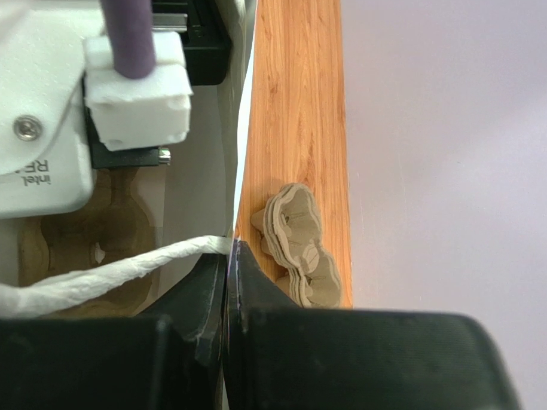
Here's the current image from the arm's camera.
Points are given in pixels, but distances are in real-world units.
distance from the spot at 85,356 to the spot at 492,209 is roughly 70.3 centimeters
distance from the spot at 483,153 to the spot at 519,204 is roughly 9.4 centimeters
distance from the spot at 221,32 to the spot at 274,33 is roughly 54.9 centimeters
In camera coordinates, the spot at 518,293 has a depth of 61.1 centimeters.
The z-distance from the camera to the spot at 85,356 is 3.0 centimeters.
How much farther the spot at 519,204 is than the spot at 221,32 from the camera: 48.9 centimeters.
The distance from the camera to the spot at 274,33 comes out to 63.3 centimeters.
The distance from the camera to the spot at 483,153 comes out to 65.4 centimeters.
